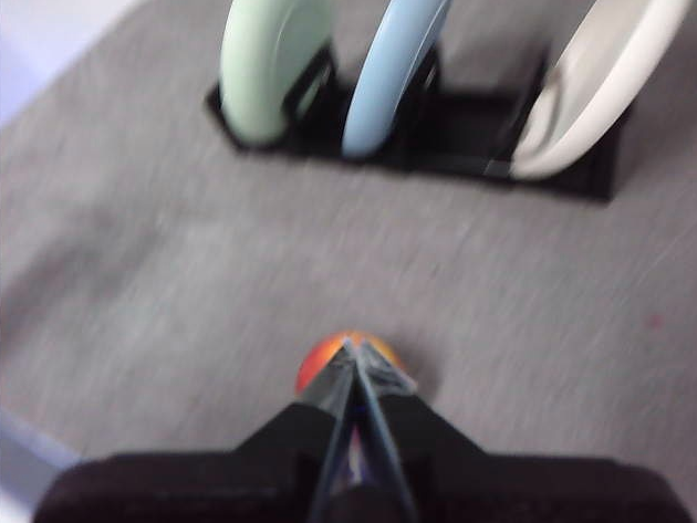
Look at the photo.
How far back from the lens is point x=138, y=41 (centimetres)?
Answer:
around 85.2cm
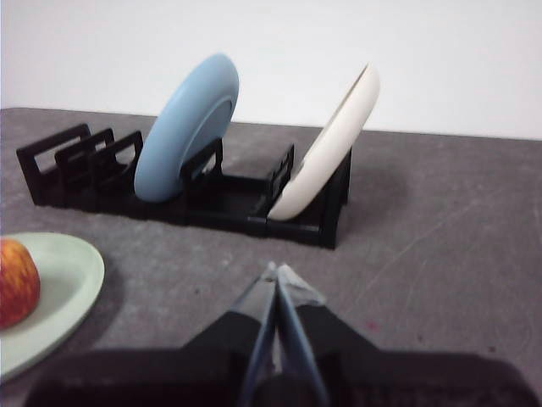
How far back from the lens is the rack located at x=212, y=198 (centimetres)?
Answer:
around 50.9cm
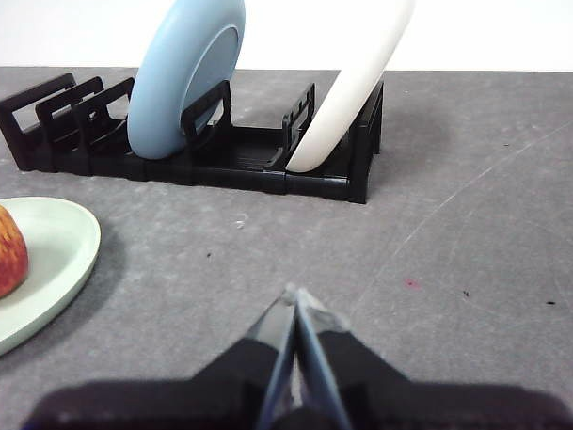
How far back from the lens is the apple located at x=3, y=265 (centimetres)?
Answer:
around 29.8cm
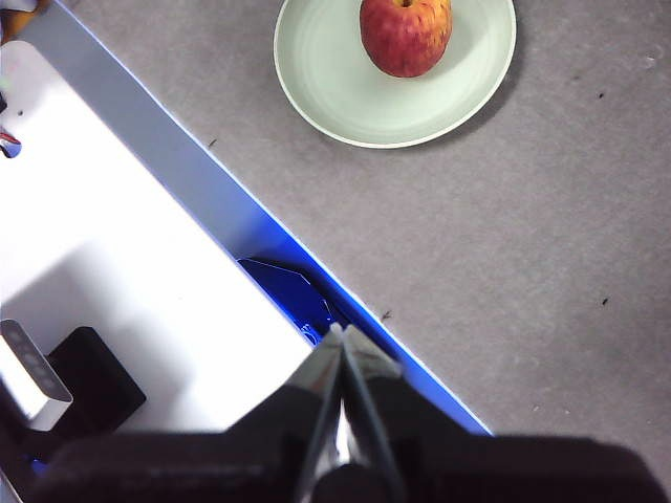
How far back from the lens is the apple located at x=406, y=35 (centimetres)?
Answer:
around 34.8cm
